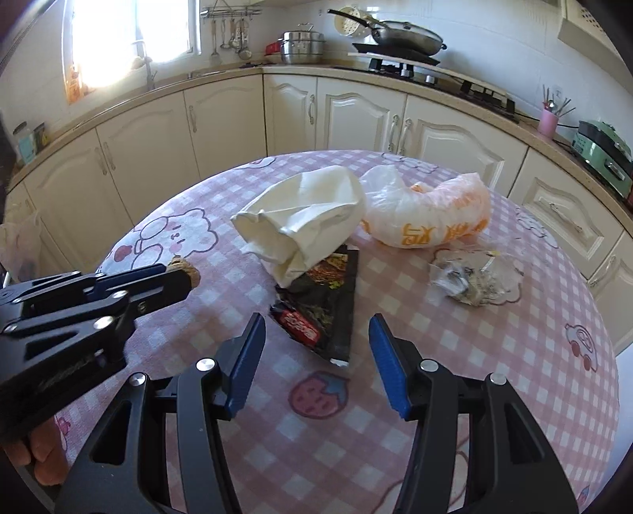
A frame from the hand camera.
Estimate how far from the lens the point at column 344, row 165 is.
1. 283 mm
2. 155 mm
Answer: 1
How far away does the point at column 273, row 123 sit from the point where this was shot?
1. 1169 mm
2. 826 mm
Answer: 1
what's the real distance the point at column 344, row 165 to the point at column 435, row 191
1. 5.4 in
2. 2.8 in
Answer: 1
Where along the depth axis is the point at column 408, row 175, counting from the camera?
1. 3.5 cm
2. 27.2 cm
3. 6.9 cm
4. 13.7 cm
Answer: 2
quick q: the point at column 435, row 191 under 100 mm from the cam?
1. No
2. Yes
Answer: 1
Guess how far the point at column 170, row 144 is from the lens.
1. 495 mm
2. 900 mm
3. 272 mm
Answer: 2
